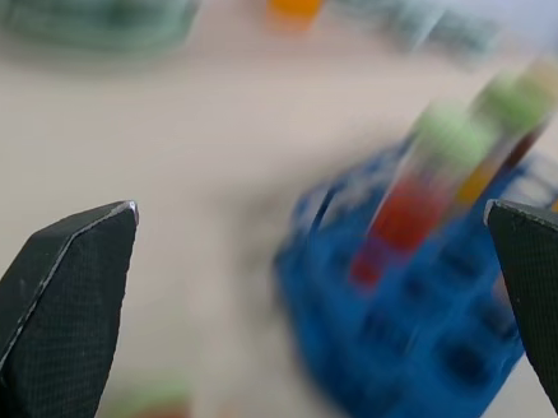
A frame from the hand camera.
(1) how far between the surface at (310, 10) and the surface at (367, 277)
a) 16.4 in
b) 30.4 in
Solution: a) 16.4 in
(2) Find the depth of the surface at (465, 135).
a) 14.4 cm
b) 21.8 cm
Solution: b) 21.8 cm
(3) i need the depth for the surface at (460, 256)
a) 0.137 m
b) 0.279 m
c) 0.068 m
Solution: b) 0.279 m
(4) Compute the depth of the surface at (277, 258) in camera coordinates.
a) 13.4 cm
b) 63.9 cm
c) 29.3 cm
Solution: c) 29.3 cm
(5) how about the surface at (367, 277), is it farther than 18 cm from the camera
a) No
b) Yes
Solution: b) Yes
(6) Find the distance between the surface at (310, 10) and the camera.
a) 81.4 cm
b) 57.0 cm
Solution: b) 57.0 cm
